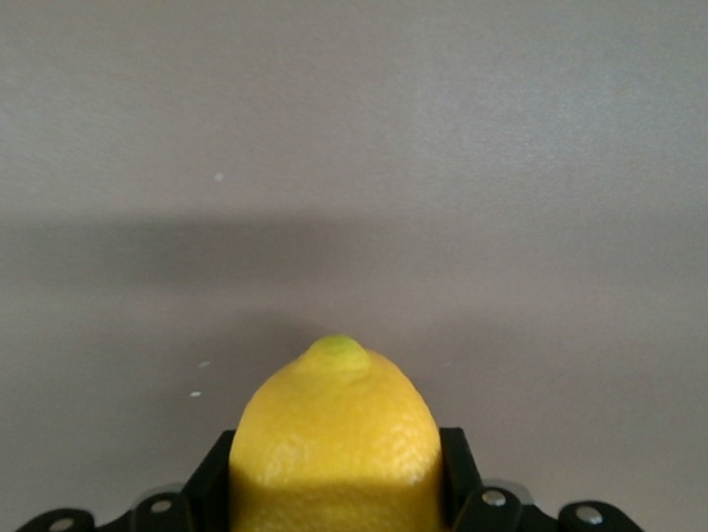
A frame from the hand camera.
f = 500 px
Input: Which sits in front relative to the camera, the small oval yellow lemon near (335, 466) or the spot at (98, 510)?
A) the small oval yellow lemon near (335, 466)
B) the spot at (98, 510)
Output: A
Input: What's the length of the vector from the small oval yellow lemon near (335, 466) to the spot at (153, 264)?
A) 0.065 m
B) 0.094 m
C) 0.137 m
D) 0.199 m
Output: C
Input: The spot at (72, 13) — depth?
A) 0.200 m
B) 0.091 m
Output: A
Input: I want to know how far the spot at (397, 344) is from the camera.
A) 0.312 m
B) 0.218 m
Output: B
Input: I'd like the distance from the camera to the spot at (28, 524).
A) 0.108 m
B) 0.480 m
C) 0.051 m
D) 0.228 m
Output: A
